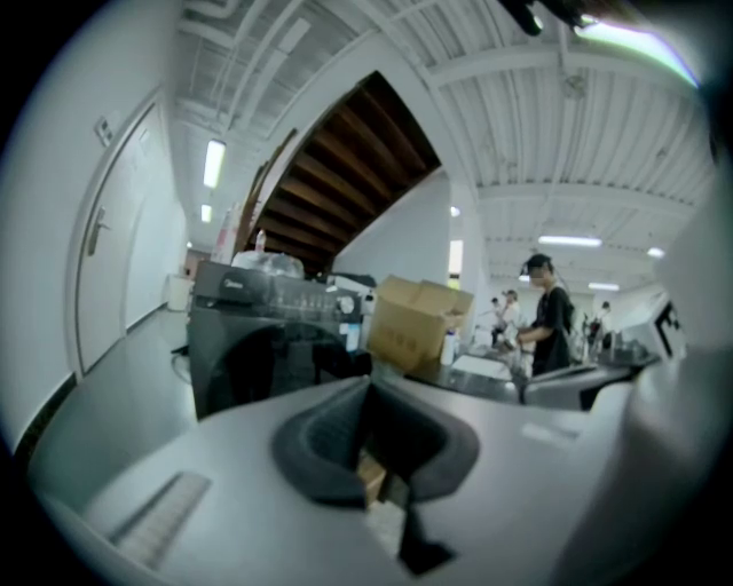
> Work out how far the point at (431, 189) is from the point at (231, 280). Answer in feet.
7.0 feet
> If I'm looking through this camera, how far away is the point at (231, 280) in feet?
1.3 feet
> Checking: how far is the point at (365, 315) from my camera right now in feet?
5.3 feet
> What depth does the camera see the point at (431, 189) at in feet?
5.8 feet
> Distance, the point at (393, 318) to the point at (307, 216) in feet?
5.0 feet
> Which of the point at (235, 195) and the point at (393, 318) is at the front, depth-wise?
the point at (393, 318)
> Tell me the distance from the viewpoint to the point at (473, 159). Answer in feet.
4.9 feet
